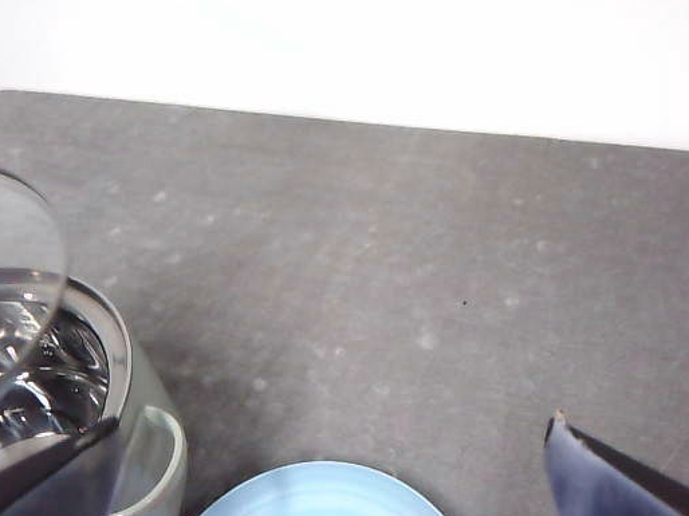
To face the blue plate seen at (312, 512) head-on, the hand should translate 2 cm to the left and 20 cm down.
